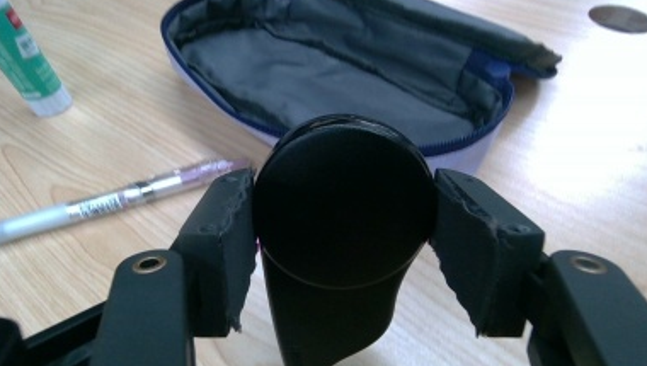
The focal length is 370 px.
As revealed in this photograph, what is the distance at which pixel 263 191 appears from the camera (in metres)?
0.091

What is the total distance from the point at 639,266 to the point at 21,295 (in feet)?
0.951

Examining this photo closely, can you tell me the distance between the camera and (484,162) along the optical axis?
0.715ft

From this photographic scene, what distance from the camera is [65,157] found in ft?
0.733

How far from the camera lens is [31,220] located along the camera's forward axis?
18.3 centimetres

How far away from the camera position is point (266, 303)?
6.54 inches

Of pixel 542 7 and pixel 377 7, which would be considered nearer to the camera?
pixel 377 7

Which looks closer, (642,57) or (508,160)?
(508,160)

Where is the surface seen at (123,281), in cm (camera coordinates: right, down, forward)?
(-3.3, 1.6, 6.0)

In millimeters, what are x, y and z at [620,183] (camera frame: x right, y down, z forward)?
(165, 0, 208)

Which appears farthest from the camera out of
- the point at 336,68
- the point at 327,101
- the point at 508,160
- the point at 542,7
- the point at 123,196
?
the point at 542,7

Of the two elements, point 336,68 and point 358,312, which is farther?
point 336,68

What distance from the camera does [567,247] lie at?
7.19 inches

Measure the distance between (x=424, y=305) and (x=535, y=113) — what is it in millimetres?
159

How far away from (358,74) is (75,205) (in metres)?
0.189

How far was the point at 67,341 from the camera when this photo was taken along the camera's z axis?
0.200 feet

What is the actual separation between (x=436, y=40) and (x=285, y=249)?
184 mm

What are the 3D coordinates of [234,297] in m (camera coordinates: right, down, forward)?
(-0.018, 0.023, 0.074)

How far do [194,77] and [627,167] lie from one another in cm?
25.3

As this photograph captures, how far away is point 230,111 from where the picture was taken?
197 mm

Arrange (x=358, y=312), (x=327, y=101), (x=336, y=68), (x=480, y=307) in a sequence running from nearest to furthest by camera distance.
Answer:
(x=480, y=307), (x=358, y=312), (x=327, y=101), (x=336, y=68)

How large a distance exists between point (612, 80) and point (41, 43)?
451 mm

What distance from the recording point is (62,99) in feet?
0.808
